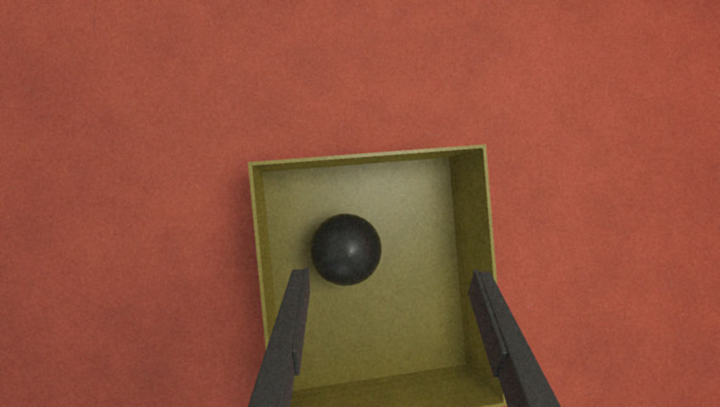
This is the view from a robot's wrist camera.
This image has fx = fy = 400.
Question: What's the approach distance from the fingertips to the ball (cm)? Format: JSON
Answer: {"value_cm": 11.1}

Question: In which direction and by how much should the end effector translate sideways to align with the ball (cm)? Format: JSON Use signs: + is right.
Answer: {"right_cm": -2.1}

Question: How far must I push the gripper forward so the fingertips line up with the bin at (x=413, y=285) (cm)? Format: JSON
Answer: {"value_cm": 14.3}

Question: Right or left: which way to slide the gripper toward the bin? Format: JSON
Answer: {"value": "right"}

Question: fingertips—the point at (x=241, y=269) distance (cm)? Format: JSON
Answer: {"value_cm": 21.7}

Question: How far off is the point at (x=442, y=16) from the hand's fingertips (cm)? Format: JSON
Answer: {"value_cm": 29.1}

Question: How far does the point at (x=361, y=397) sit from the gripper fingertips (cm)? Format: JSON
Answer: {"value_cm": 21.0}

